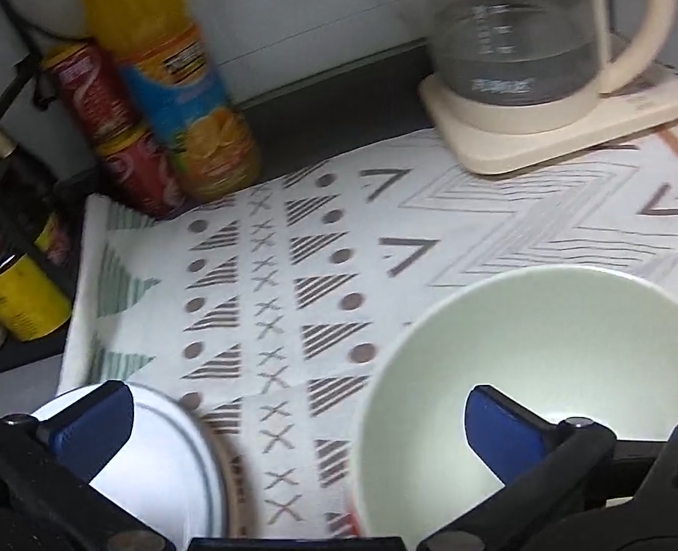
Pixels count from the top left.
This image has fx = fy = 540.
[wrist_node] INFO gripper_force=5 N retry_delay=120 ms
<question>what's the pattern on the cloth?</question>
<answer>It has geometric shapes like striped triangles, dots, crosses and zigzag lines on white.</answer>
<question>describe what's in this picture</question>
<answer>A gripper is over a counter with a patterned cloth, a pale green bowl, a white round dish, a glass kettle on a cream base, and some drink cans and bottles at the left.</answer>
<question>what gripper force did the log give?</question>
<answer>5 N</answer>
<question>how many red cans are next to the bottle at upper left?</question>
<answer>two</answer>
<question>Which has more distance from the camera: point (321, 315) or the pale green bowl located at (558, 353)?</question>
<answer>Point (321, 315).</answer>
